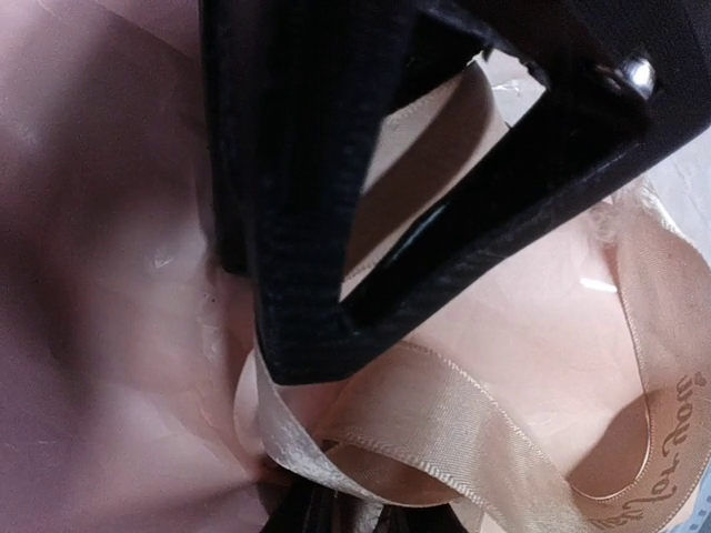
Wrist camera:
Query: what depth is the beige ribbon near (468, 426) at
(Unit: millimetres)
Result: I'd estimate 83 millimetres.
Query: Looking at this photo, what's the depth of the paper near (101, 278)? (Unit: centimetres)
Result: Close to 8.5 centimetres.
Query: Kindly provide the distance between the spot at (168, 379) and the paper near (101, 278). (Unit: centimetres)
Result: It's about 3.1 centimetres.
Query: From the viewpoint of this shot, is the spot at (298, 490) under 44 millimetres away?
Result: no
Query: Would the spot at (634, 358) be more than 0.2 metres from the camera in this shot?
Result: no
